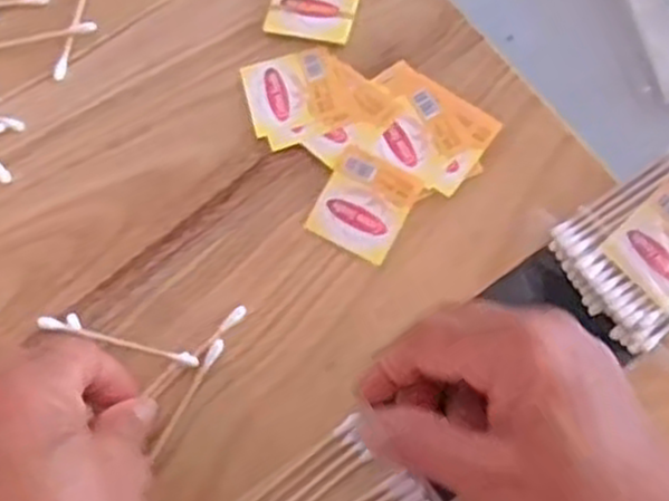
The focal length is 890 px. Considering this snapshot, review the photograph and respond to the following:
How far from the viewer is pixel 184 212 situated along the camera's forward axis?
1.296 ft

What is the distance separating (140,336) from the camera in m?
0.381

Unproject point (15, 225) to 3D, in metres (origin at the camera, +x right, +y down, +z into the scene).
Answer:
(-0.142, -0.011, 0.409)

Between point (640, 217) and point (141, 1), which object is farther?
point (141, 1)

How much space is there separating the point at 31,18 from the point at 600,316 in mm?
302

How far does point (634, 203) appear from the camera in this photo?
1.190 ft

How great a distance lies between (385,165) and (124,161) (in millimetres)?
119

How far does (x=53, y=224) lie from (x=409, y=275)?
0.161 meters

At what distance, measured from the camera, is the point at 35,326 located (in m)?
0.387

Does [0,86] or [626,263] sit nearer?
[626,263]

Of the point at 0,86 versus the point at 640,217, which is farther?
the point at 0,86

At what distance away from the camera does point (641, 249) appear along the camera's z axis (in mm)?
358

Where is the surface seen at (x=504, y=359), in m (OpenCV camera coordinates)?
(0.056, 0.036, 0.288)

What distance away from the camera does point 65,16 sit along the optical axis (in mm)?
437

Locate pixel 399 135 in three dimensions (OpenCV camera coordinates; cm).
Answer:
(3.0, -5.2, 39.8)

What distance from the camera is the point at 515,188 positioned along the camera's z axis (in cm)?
38.7

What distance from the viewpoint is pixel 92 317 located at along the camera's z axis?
15.36 inches

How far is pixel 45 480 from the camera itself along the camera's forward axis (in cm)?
28.2

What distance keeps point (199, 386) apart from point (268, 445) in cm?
3.7
